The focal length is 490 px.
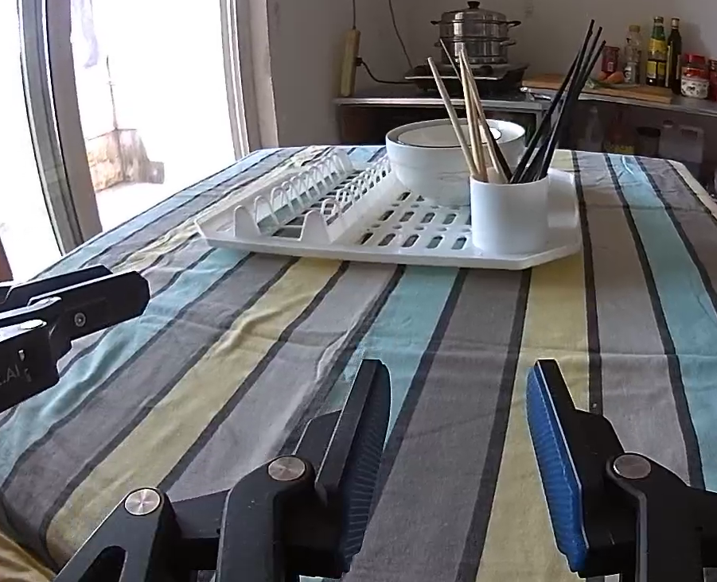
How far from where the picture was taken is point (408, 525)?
19.9 cm

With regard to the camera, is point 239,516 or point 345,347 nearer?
point 239,516

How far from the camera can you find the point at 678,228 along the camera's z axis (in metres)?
0.421

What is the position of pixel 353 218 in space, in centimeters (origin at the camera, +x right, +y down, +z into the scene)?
(-0.6, -7.4, 49.9)

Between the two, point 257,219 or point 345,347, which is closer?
point 345,347

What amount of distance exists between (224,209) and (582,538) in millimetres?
545

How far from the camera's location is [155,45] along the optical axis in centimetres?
266.4

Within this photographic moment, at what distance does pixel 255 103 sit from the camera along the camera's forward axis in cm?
142.7

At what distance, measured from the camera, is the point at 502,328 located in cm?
31.9

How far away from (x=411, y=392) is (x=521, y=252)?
17.4 centimetres

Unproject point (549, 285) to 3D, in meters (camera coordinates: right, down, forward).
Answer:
(0.148, -0.004, 0.363)

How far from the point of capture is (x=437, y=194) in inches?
19.63

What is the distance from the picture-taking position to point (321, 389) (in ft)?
0.941

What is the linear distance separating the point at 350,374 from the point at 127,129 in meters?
3.584

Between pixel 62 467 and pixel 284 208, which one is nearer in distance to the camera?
pixel 62 467

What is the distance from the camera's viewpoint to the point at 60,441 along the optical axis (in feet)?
0.842

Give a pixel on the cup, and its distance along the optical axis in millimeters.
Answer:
(510, 216), 374 millimeters

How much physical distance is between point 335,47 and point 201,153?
59.3 centimetres
